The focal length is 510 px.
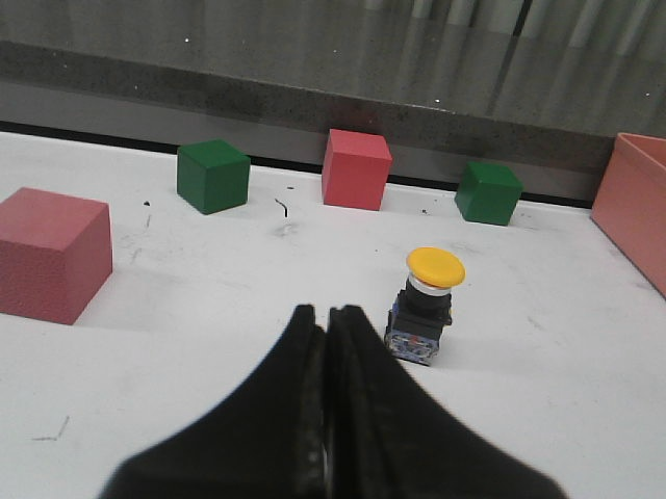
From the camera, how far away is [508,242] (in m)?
0.524

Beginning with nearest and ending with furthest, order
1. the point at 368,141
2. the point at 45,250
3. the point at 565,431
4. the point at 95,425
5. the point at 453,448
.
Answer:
the point at 453,448 → the point at 95,425 → the point at 45,250 → the point at 565,431 → the point at 368,141

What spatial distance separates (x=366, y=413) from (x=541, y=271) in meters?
0.456

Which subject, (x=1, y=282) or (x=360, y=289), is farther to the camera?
(x=360, y=289)

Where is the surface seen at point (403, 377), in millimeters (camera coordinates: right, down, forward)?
(11, 25, 84)

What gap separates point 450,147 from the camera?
0.574 m

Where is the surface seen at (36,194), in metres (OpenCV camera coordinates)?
(-0.197, -0.021, 0.342)

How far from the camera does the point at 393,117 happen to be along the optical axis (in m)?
0.550

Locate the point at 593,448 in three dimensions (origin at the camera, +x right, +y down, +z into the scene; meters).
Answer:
(0.160, 0.137, 0.317)

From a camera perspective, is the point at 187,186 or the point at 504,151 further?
the point at 504,151

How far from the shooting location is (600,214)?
578 mm

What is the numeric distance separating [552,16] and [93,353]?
3.854 ft

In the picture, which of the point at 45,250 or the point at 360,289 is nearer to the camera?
the point at 45,250

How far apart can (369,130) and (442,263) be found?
0.868 ft

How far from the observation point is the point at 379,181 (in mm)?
510

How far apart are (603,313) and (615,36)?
0.976m

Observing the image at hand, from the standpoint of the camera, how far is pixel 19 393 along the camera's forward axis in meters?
0.277

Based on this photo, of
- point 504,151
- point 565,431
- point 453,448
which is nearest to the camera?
point 453,448

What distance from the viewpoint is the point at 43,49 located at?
0.496m

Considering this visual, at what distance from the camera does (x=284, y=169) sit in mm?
573

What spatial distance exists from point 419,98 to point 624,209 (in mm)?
246

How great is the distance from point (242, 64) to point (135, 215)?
0.218 metres

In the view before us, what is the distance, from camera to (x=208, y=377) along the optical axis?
0.309 m
